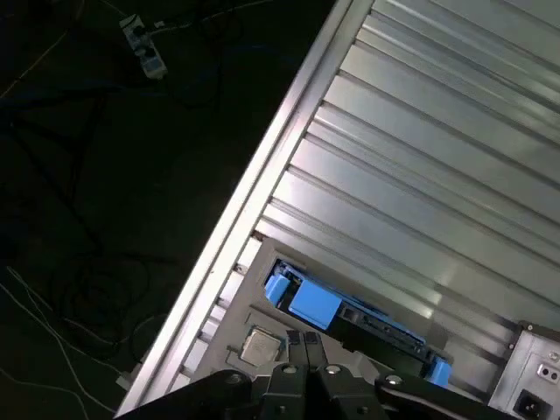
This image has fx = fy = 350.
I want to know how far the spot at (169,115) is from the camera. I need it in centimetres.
120.2
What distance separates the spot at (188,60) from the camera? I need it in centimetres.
121.6
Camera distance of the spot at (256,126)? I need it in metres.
1.210
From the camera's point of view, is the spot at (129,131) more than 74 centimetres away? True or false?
True.
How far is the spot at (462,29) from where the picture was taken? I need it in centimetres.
38.4
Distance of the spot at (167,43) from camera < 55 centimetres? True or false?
False.
